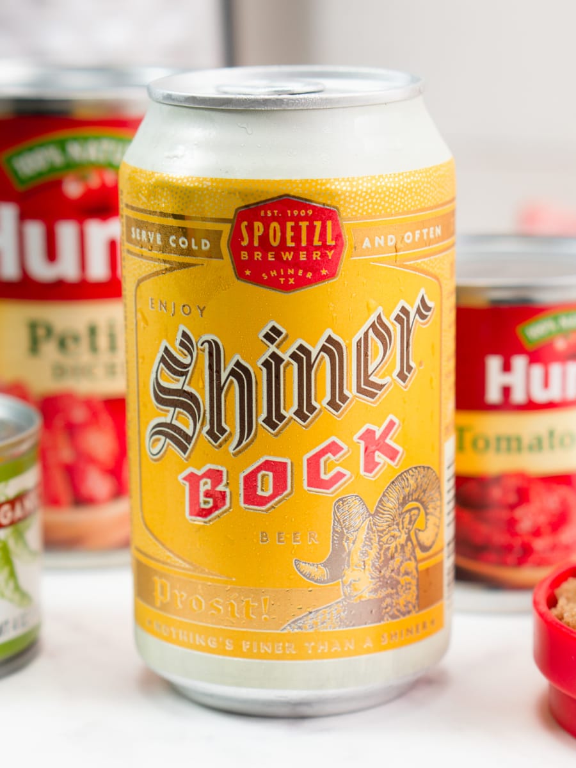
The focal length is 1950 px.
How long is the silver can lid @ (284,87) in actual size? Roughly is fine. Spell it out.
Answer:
two inches
